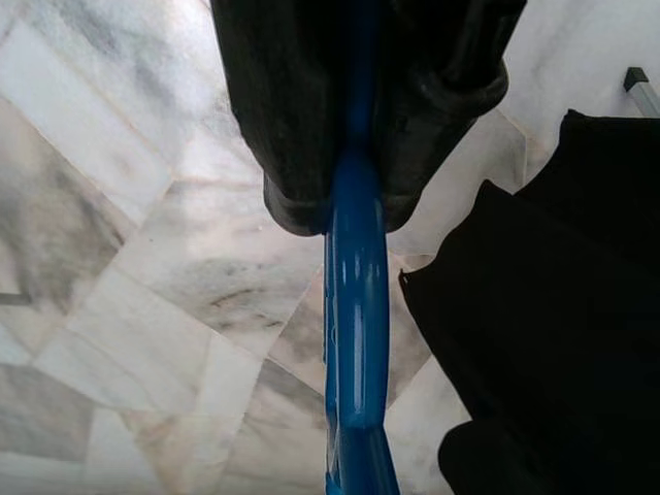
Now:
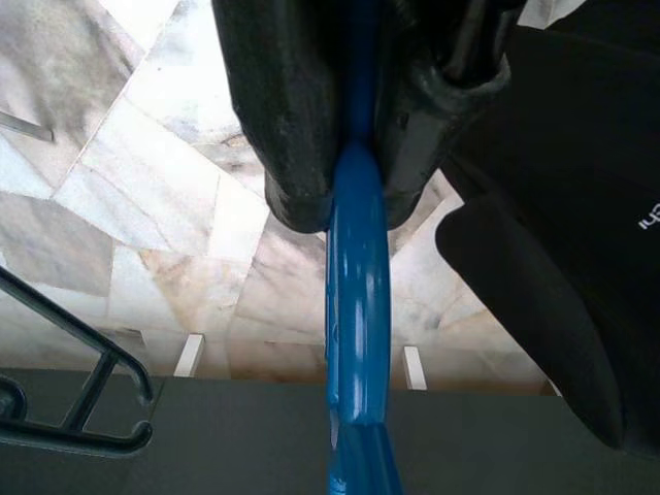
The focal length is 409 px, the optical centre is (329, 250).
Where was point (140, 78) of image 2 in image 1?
[131, 249]
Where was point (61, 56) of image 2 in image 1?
[53, 233]
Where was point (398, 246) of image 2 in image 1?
[398, 393]
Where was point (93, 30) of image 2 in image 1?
[87, 209]
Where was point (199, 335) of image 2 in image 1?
out of view
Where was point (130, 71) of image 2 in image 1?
[121, 243]
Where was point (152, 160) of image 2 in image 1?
[139, 323]
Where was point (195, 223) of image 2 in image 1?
[183, 381]
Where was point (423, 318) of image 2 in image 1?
[428, 462]
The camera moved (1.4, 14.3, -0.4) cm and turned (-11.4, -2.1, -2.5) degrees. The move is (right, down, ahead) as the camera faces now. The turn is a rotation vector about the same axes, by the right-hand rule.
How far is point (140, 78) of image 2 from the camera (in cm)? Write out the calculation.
Match in image 1: (131, 249)
Lens distortion: small
Without the rotation = (131, 249) rotated by (11.4, 2.1, 2.5) degrees = (147, 159)
Disparity in y = 159 − 78 = 81 px
Pixels from centre = 159 − 250 = -91 px
Depth = (focal length × move down − pixels from centre × move ahead) / disparity = (409 × 14.3 − (-91) × (-0.4)) / 81 = (5848.7 − 36.4) / 81 = 5812.3 / 81 = 71.8 cm
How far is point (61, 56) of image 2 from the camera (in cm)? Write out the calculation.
Match in image 1: (53, 233)
Lens distortion: small
Without the rotation = (53, 233) rotated by (11.4, 2.1, 2.5) degrees = (69, 139)
Disparity in y = 139 − 56 = 83 px
Pixels from centre = 139 − 250 = -111 px
Depth = (focal length × move down − pixels from centre × move ahead) / disparity = (409 × 14.3 − (-111) × (-0.4)) / 83 = (5848.7 − 44.4) / 83 = 5804.3 / 83 = 69.9 cm
